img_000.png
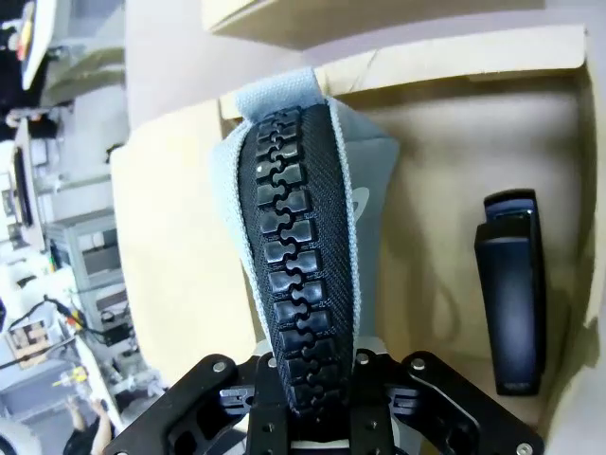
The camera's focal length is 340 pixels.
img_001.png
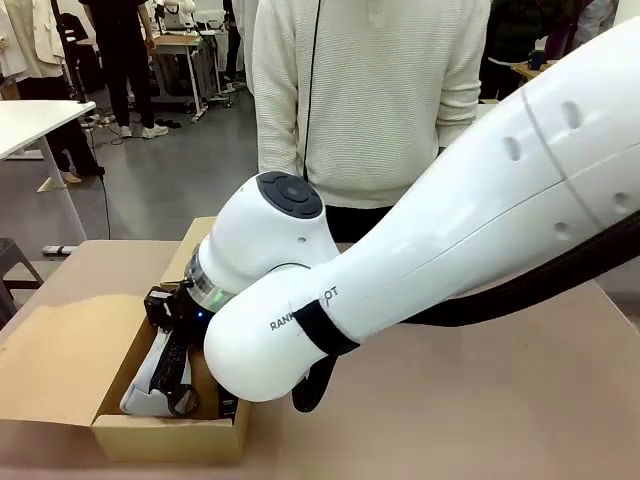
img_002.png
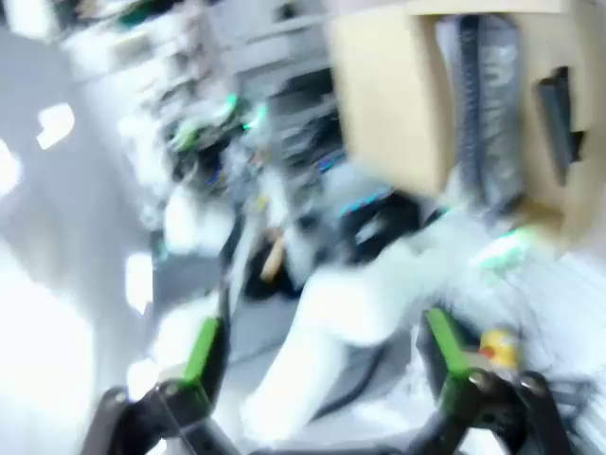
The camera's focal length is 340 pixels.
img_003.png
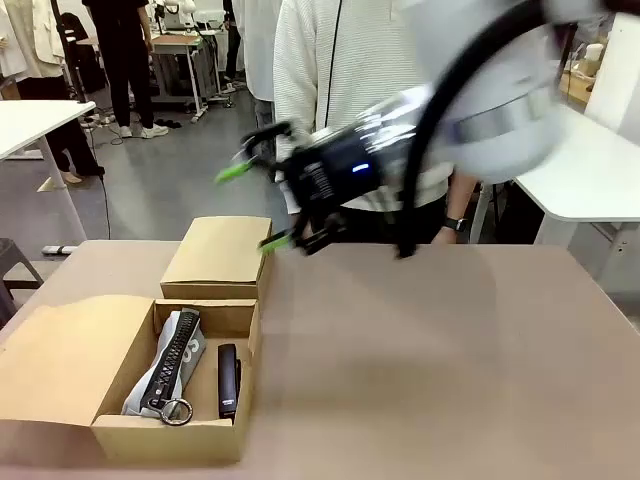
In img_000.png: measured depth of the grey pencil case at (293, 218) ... 0.087 metres
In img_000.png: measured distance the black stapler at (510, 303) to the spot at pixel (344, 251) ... 0.108 metres
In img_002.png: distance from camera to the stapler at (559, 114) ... 0.224 metres
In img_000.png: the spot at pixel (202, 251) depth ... 0.224 metres
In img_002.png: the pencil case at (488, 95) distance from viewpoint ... 0.287 metres
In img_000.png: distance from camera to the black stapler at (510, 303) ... 0.143 metres
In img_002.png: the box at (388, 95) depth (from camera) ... 0.431 metres
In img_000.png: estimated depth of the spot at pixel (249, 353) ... 0.221 metres
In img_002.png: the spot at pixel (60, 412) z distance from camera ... 1.405 metres
